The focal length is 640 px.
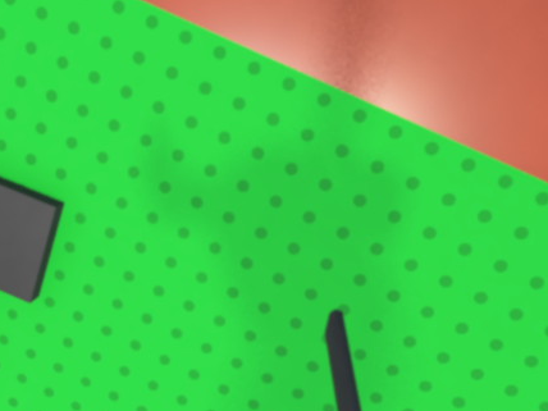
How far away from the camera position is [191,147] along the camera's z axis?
0.30 metres

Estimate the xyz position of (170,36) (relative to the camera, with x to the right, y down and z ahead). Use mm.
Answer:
(-46, -75, 286)

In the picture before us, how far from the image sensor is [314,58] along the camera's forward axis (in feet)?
0.92

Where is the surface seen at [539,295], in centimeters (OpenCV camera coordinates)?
(11.5, 3.9, 29.3)

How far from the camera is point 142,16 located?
0.936ft

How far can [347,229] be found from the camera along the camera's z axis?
297 millimetres

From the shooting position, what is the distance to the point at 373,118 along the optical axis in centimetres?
28.4

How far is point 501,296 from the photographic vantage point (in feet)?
0.97

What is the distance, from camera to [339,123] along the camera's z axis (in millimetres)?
286

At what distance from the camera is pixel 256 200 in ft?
0.98

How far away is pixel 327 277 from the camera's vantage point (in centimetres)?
30.3

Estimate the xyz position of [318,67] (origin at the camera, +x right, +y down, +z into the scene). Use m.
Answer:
(0.018, -0.059, 0.282)
